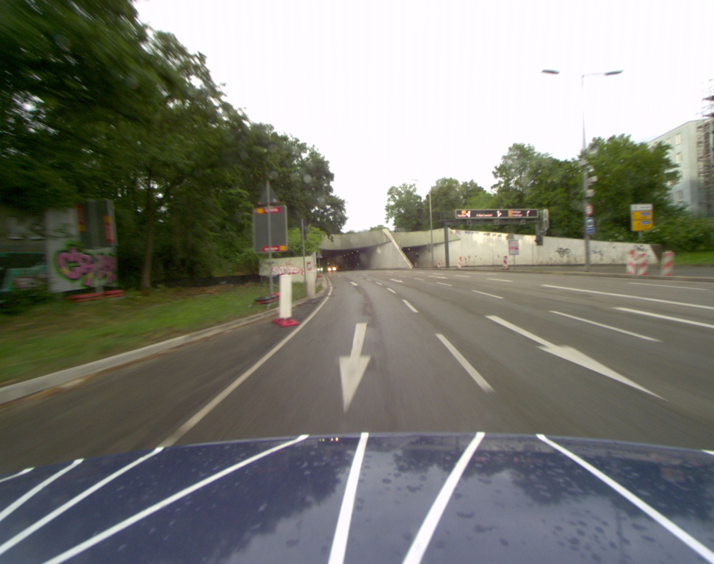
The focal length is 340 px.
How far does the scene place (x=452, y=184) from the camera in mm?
71213

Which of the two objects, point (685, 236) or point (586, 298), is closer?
point (586, 298)

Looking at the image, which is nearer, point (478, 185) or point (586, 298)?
point (586, 298)

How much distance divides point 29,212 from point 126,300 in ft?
19.8

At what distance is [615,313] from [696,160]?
5633cm

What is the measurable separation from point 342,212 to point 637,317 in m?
58.3

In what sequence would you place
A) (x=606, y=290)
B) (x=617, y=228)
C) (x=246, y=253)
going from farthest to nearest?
(x=617, y=228), (x=246, y=253), (x=606, y=290)

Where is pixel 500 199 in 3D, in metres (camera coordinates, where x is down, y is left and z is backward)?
(-12.96, -22.66, -52.72)

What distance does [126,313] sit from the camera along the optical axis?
35.6 ft

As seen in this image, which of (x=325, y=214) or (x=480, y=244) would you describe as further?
(x=325, y=214)

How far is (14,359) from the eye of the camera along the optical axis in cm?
548

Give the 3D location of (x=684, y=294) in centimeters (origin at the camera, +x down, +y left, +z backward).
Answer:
(35, -949, -972)

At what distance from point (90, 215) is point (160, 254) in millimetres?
7555

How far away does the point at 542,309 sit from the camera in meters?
8.98

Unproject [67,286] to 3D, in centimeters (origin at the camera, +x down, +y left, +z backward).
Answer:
(15, 1227, -1490)

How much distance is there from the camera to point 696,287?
10.9m

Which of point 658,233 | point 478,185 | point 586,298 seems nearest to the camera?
point 586,298

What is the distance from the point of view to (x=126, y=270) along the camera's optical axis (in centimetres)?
1990

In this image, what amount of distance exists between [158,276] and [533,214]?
1532 inches

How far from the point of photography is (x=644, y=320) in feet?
23.2

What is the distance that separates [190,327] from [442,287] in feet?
37.5

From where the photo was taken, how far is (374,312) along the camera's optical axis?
10263 millimetres

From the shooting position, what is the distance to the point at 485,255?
54213 millimetres
